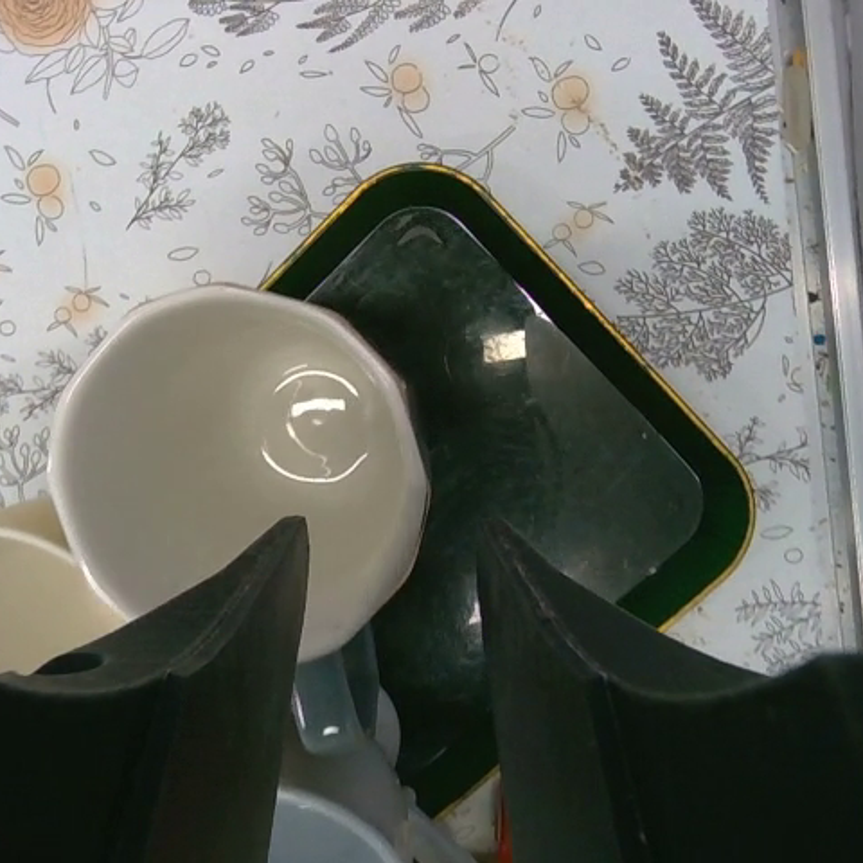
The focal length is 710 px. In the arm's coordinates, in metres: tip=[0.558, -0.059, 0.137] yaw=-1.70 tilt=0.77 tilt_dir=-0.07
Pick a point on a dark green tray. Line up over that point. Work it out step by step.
Dark green tray: pixel (599, 462)
Where the gripper would land: (391, 530)
Gap right in the picture: about 0.068 m
Gap up in the picture: about 0.000 m
Picture right, in the arm's axes = (cos(yaw), sin(yaw)) = (cos(-1.70), sin(-1.70)) = (-0.129, -0.992)
Picture up, in the arm's axes = (-sin(yaw), cos(yaw)) = (0.992, -0.129)
Move = gap right * picture right + gap up * picture up = 0.068 * (-0.129, -0.992) + 0.000 * (0.992, -0.129) = (-0.009, -0.067) m
Goal = tip + move = (0.558, -0.059) + (-0.009, -0.067) = (0.549, -0.126) m
Length of the move = sqrt((-0.009)^2 + (-0.067)^2) = 0.068 m
Lined up before moving (within 0.02 m)? 0.068 >= 0.02, so no
